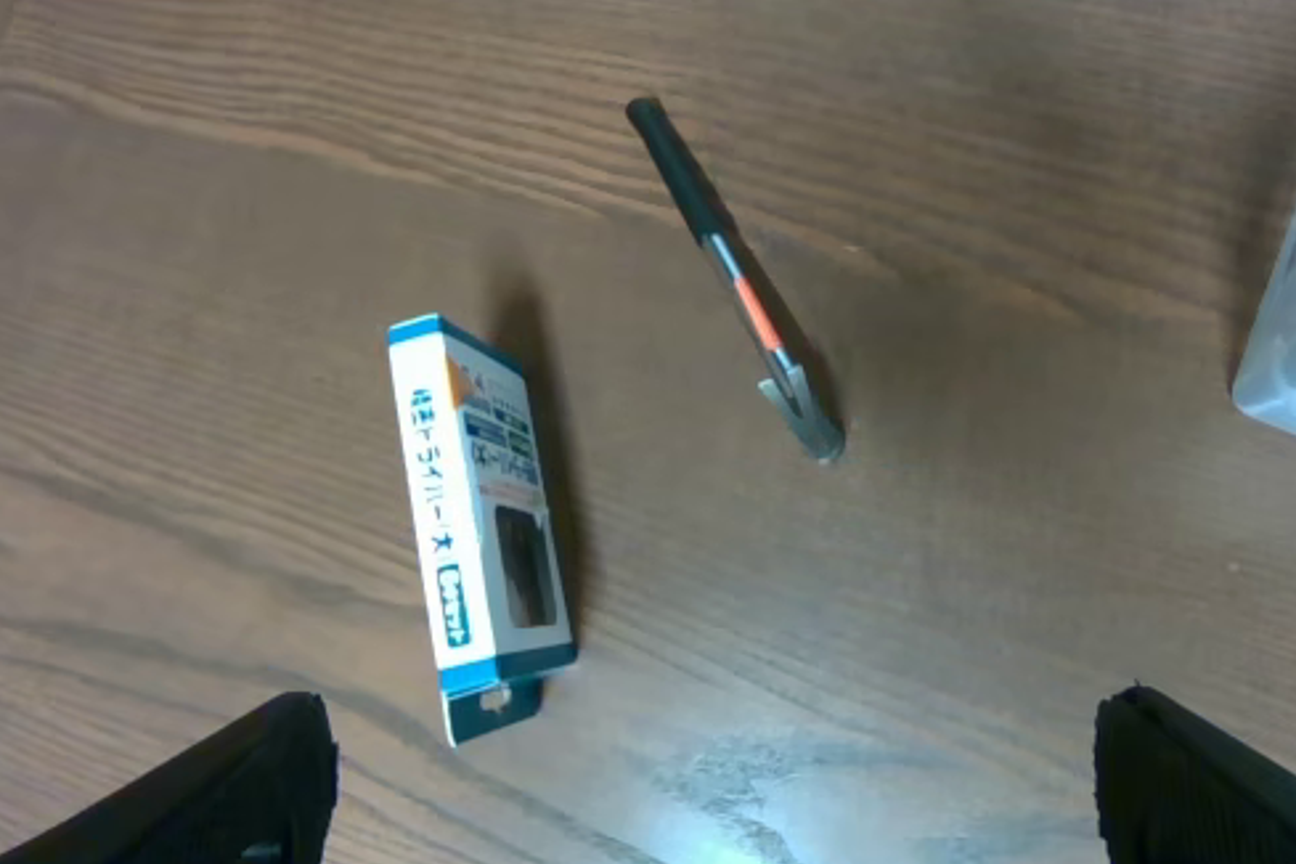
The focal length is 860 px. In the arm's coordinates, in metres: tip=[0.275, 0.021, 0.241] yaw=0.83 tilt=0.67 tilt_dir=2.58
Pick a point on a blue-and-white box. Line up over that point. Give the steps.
Blue-and-white box: at (502, 637)
Spot straight below the gripper: (829, 642)
Gap right in the image: about -0.107 m
Gap up in the image: about 0.003 m
Image right, in the arm's axes = (cos(yaw), sin(yaw)) = (cos(0.83), sin(0.83)) = (0.675, 0.738)
Image up, in the arm's axes = (-sin(yaw), cos(yaw)) = (-0.738, 0.675)
Move = gap right * image right + gap up * image up = -0.107 * (0.675, 0.738) + 0.003 * (-0.738, 0.675) = (-0.074, -0.077) m
New position = tip + move = (0.275, 0.021) + (-0.074, -0.077) = (0.201, -0.056) m
Length of the move = sqrt((-0.074)^2 + (-0.077)^2) = 0.107 m
Lined up before the move (within 0.02 m)? 0.107 >= 0.02, so no
